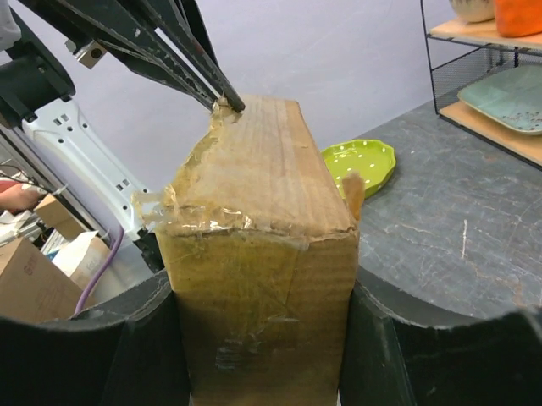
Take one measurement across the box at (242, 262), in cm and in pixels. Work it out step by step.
Physical size ≈ 5.2 cm
Opposite edges: (170, 281), (358, 233)
Size in the image = √((358 − 170)² + (281 − 233)²) = 194 px
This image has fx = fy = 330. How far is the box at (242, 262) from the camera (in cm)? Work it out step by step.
Depth = focal length × physical size ÷ size in the image = 330 × 5.2 ÷ 194 = 8.8 cm
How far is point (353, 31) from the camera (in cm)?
68.8
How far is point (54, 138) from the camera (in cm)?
39.0
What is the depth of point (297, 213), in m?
0.088
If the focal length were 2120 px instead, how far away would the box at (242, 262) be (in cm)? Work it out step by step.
Depth = focal length × physical size ÷ size in the image = 2120 × 5.2 ÷ 194 = 56.8 cm
